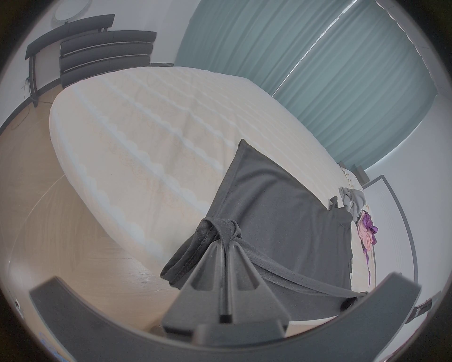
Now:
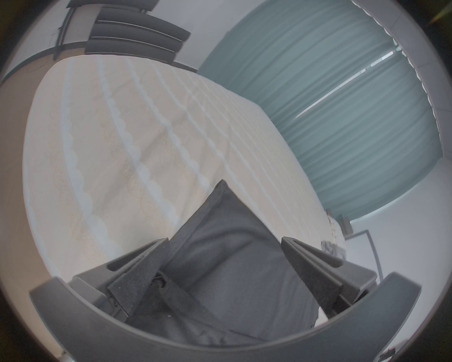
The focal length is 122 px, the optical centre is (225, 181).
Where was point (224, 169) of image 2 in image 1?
[240, 133]
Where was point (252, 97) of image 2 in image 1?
[238, 71]
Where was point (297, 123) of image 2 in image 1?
[288, 85]
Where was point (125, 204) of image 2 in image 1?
[185, 163]
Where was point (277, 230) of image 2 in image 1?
[294, 174]
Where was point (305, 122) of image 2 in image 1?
[296, 82]
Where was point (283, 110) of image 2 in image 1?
[271, 75]
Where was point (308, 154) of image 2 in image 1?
[306, 111]
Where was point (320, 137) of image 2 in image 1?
[315, 93]
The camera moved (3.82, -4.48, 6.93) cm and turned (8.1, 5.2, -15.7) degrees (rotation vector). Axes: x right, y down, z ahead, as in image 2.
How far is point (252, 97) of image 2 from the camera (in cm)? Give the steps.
Match in image 1: (238, 71)
Lens distortion: too large to triangulate
Depth ≈ 140.3 cm
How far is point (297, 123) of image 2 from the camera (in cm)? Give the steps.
Match in image 1: (288, 85)
Lens distortion: too large to triangulate
Depth ≈ 125.0 cm
